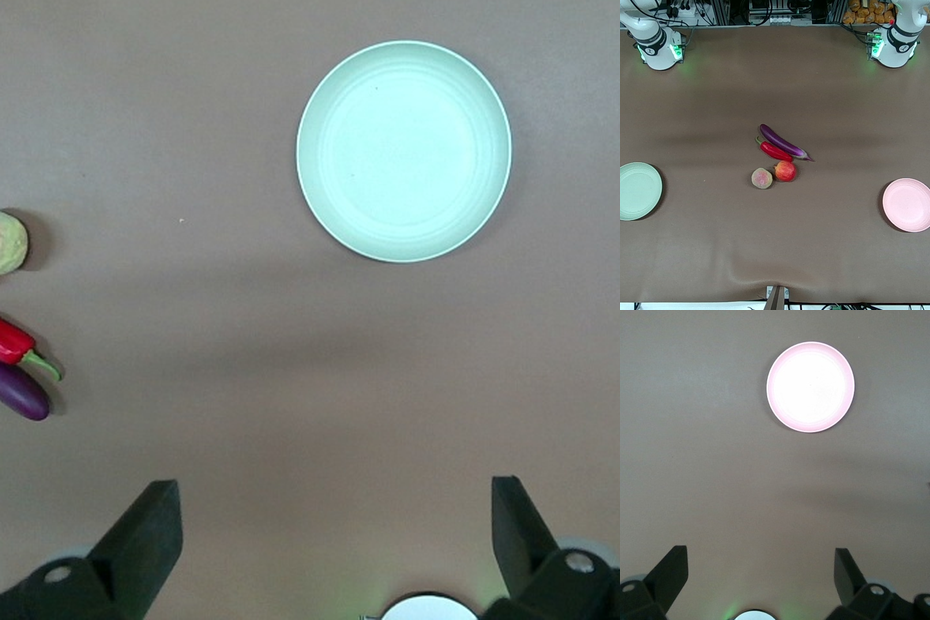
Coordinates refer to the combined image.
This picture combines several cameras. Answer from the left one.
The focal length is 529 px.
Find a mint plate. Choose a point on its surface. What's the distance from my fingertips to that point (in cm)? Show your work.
Where the fingertips would meet: at (336, 487), depth ≈ 16.4 cm
Mint plate: at (402, 152), depth ≈ 57.2 cm
Forward = object depth - fingertip depth = 57.2 - 16.4 = 40.8 cm
Right of the fingertips ≈ 4.5 cm
Down from the fingertips ≈ -21.5 cm
Total distance = √(forward² + right² + down²) = √(40.8² + 4.5² + (-21.5)²) = 46.3 cm
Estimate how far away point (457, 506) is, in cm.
65.0
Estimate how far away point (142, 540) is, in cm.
12.4
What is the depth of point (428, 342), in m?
0.614
